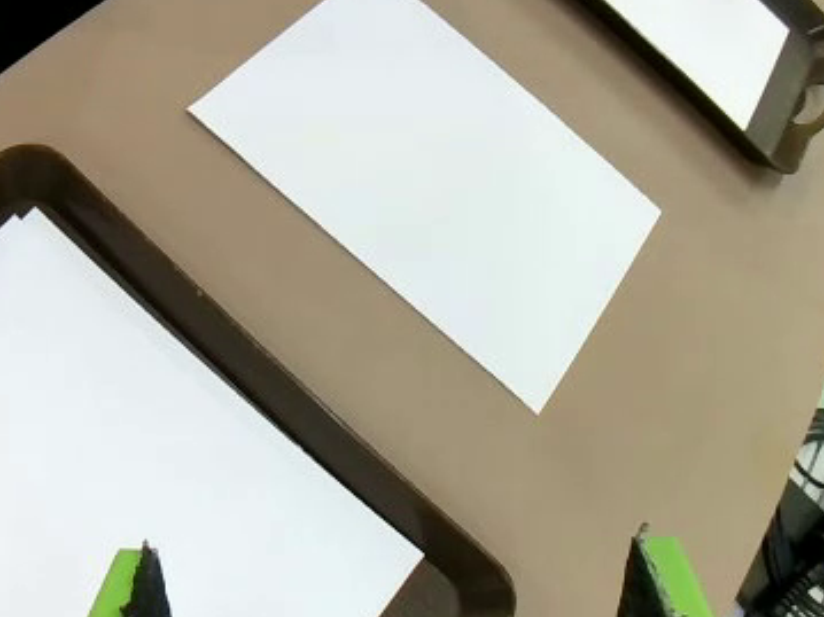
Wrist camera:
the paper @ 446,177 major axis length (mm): 293
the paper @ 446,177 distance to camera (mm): 554
